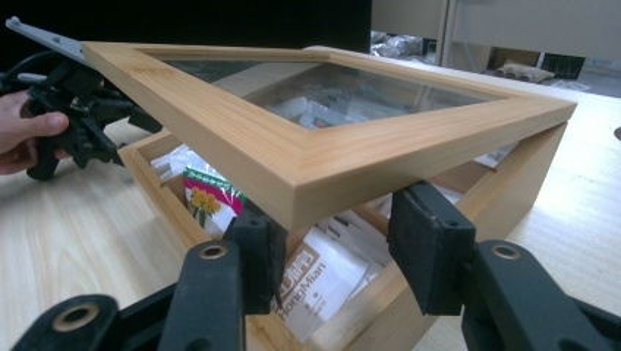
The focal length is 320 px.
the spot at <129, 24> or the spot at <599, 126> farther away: The spot at <129, 24>.
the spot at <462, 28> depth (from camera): 145.9 cm.
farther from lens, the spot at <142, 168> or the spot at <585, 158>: The spot at <585, 158>.
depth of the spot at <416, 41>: 222.2 cm.
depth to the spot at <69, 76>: 31.4 cm.
